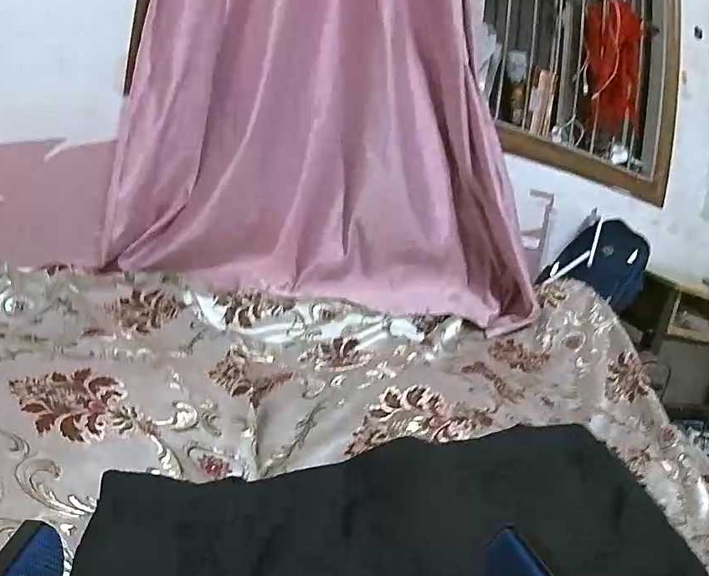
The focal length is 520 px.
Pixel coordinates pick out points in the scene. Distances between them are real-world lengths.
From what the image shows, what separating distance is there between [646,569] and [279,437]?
0.463 m

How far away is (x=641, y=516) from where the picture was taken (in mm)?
371

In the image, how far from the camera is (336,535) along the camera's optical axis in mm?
319

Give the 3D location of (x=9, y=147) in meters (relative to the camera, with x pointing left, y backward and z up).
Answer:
(0.855, -1.084, 0.405)

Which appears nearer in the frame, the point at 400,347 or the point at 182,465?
the point at 182,465

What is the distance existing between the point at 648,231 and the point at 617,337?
0.770 meters

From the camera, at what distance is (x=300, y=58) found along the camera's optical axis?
1.159 metres

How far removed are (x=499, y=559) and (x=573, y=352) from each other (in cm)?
118.3

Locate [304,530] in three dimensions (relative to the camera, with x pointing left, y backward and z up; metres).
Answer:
(0.032, -0.327, -0.166)

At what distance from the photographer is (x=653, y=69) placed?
1597 millimetres

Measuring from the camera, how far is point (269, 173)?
1.233 meters

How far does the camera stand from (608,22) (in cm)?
145.4

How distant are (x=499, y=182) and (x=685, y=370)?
1.411 metres

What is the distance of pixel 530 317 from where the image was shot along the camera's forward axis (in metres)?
1.275

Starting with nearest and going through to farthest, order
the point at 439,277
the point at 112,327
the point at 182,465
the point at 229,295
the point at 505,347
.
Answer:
the point at 182,465 < the point at 112,327 < the point at 229,295 < the point at 505,347 < the point at 439,277

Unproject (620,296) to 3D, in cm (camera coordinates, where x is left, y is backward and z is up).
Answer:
(-73.3, -128.9, 0.5)

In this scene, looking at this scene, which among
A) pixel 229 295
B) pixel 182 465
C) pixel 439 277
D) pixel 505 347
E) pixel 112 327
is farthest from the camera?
pixel 439 277

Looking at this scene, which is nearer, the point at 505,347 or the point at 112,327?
the point at 112,327

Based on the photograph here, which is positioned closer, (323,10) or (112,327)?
(112,327)

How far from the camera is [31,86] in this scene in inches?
41.77

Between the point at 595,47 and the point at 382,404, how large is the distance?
154.1 centimetres

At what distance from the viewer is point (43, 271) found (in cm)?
96.7

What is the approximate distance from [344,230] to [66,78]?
2.669ft
